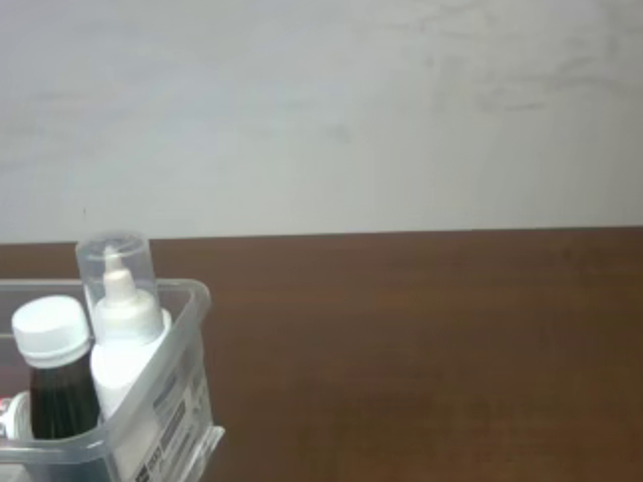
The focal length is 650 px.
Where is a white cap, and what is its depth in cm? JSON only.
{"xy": [50, 321], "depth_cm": 27.4}
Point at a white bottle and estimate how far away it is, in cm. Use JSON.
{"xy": [130, 319], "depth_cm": 27.5}
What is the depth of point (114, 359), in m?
0.274
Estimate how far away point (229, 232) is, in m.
0.641
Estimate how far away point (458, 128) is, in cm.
56.6
